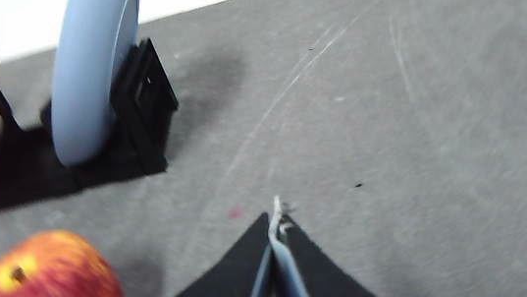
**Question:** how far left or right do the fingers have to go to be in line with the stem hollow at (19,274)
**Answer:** Around 13.2 centimetres to the left.

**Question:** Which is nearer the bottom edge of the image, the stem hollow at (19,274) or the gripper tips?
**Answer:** The stem hollow at (19,274) is closer to the bottom edge than the gripper tips.

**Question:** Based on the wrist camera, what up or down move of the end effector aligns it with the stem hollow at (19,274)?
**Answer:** About 7.6 centimetres down.

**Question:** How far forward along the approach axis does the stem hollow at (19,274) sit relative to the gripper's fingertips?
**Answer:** About 7.3 centimetres.

